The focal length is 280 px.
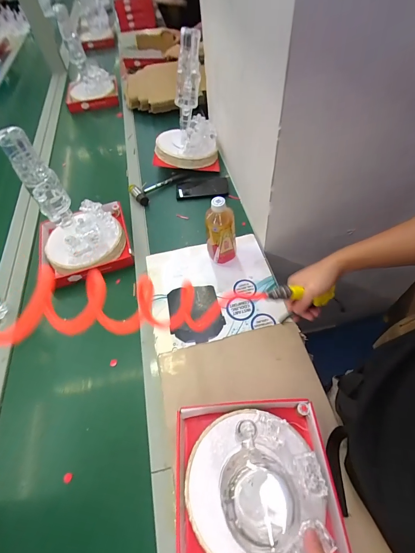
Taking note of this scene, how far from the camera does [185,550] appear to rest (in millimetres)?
424

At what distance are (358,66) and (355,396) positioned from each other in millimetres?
489

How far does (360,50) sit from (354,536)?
69.7 cm

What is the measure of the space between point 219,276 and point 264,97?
1.276 feet

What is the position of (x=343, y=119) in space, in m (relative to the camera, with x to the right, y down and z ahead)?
(0.260, -0.299, 0.539)

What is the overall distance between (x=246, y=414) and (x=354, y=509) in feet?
0.683

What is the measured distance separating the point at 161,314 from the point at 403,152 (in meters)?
0.657

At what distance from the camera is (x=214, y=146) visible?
0.972m

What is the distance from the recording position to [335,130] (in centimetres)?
56.2

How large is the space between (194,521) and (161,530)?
7.4 centimetres

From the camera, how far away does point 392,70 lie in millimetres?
459

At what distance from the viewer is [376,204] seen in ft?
2.476

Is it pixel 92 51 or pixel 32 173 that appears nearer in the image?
pixel 32 173

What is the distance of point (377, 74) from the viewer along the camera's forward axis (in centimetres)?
45.3

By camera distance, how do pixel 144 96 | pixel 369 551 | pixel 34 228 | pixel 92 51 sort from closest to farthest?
pixel 369 551 → pixel 34 228 → pixel 144 96 → pixel 92 51

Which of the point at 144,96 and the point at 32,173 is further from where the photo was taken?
the point at 144,96

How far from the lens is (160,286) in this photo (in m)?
0.706

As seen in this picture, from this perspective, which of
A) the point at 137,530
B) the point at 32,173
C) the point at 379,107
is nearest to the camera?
the point at 379,107

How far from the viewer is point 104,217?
754 mm

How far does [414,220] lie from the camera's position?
1.414 ft

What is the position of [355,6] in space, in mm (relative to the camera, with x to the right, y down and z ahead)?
(156, -283, 297)

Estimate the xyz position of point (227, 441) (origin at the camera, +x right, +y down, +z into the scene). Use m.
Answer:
(0.033, 0.275, 0.471)

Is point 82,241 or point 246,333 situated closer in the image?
point 246,333
